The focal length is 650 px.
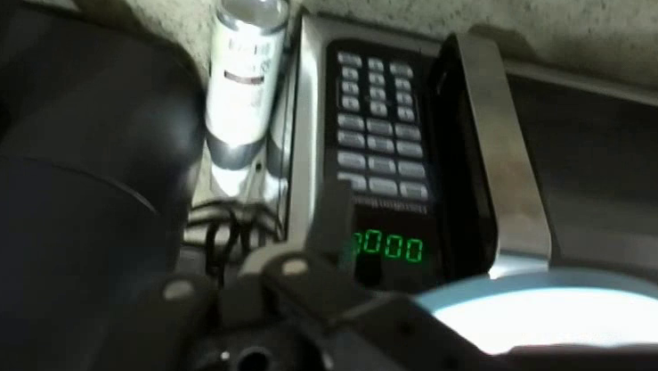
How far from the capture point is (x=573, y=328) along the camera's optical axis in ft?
0.980

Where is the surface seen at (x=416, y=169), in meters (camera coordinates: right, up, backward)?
(0.054, 0.010, -0.395)

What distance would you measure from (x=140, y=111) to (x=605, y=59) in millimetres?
388

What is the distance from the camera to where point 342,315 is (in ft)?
0.326

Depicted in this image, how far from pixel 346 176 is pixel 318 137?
1.25 inches

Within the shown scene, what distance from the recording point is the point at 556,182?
42.4 cm

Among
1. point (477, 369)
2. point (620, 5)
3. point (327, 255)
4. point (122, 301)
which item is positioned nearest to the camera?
point (477, 369)

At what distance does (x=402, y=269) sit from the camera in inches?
13.63

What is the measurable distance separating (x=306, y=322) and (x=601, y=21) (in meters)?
0.502

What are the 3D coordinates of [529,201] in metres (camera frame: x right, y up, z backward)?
(0.109, -0.009, -0.345)

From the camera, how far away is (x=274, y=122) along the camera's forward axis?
546 mm

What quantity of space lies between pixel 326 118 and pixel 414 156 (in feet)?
0.196

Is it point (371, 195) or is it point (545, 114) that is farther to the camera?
point (545, 114)

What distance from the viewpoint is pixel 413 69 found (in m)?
0.462

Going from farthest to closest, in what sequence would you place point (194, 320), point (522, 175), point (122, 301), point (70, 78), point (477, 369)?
point (70, 78)
point (122, 301)
point (522, 175)
point (194, 320)
point (477, 369)

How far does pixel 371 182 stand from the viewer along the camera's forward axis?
0.380m

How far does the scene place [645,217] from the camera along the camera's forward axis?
0.426m

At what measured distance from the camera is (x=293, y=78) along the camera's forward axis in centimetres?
49.3

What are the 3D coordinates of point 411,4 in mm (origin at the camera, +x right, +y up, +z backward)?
(66, 144, -506)

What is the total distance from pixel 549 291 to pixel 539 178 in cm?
15.5

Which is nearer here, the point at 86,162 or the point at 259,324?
the point at 259,324

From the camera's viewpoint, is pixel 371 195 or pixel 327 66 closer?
pixel 371 195

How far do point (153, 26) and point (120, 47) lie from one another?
3.7 centimetres
